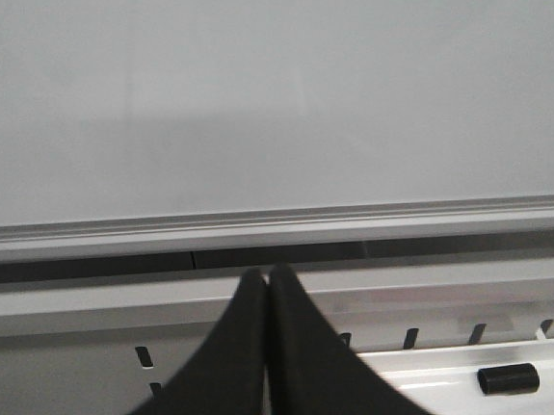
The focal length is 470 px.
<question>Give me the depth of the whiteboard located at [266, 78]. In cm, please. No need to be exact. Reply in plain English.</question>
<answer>The camera sees the whiteboard located at [266, 78] at a depth of 24 centimetres.</answer>
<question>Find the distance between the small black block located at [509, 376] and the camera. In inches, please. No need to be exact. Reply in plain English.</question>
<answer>The camera is separated from the small black block located at [509, 376] by 11 inches.</answer>
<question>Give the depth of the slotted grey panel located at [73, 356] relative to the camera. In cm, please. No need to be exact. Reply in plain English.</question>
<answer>The estimated depth of the slotted grey panel located at [73, 356] from the camera is 29 centimetres.</answer>
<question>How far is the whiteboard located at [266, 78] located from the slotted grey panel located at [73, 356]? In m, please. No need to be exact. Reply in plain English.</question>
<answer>The distance separating the whiteboard located at [266, 78] and the slotted grey panel located at [73, 356] is roughly 0.21 metres.</answer>
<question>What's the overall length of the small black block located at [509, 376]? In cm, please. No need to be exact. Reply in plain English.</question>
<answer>Measured end to end, the small black block located at [509, 376] is approximately 3 centimetres.</answer>
